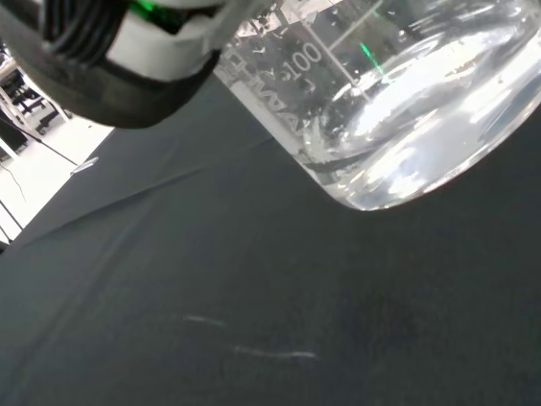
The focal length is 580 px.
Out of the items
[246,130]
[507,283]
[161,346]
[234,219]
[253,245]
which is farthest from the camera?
[246,130]

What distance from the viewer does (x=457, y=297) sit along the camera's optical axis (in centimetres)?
25.7

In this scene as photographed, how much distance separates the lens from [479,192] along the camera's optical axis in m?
0.305

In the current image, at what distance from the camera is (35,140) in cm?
513.2

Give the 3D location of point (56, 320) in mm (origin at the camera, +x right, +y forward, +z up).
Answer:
(-170, 468, -93)

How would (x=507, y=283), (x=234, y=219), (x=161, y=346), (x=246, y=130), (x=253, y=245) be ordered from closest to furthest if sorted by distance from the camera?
1. (x=507, y=283)
2. (x=161, y=346)
3. (x=253, y=245)
4. (x=234, y=219)
5. (x=246, y=130)

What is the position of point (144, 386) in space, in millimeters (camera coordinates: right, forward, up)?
(-71, 334, -104)

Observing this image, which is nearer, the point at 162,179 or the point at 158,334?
the point at 158,334

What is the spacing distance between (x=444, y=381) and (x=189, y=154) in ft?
1.426

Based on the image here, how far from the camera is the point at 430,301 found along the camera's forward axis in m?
0.264

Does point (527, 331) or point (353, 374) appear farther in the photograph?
point (353, 374)

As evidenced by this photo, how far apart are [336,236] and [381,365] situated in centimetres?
10.8

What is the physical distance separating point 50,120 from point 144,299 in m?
5.418

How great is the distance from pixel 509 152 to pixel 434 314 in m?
0.114

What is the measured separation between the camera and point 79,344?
0.415 m

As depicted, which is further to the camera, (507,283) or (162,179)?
(162,179)

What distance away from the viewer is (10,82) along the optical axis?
208.44 inches

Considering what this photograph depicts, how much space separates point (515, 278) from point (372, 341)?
0.067m

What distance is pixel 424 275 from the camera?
0.916 ft

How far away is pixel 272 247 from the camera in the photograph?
14.78 inches

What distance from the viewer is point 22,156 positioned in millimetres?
4968

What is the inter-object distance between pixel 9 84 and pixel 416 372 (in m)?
5.678

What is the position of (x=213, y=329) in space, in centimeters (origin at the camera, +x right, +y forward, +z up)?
(-3.3, 34.0, -7.4)
